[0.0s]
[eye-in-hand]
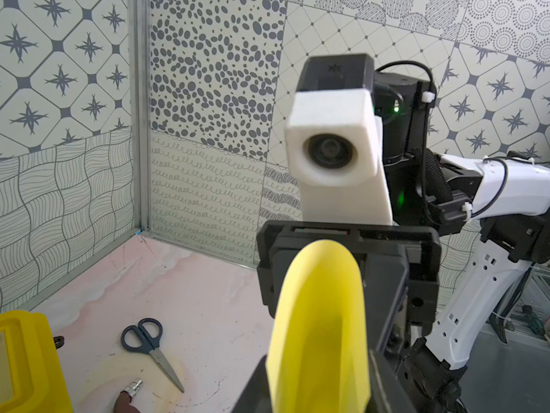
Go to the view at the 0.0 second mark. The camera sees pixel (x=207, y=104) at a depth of 79.0 centimetres.
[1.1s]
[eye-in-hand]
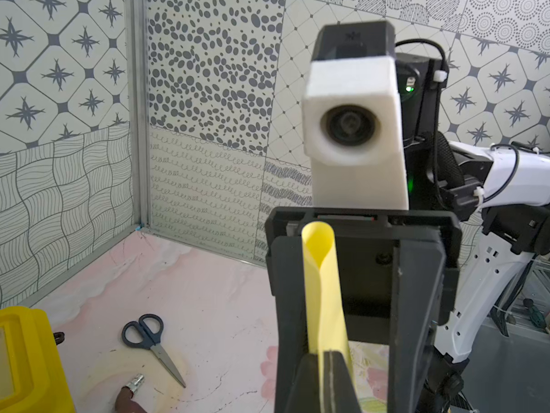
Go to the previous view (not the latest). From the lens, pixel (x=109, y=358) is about 59.1 centimetres away.
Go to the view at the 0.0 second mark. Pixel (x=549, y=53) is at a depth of 52.5 centimetres.
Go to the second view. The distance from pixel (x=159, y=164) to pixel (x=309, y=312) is 87.2 centimetres.
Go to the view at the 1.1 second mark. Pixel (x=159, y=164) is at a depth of 90.2 centimetres.
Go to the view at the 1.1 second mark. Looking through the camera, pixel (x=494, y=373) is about 61.4 centimetres away.
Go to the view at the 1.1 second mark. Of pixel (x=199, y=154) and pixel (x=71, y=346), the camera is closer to pixel (x=71, y=346).
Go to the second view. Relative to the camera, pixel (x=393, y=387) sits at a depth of 9.8 centimetres.
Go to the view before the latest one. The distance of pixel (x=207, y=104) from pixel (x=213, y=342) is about 51.5 centimetres.
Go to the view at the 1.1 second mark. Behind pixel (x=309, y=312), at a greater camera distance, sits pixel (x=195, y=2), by 59.9 centimetres.
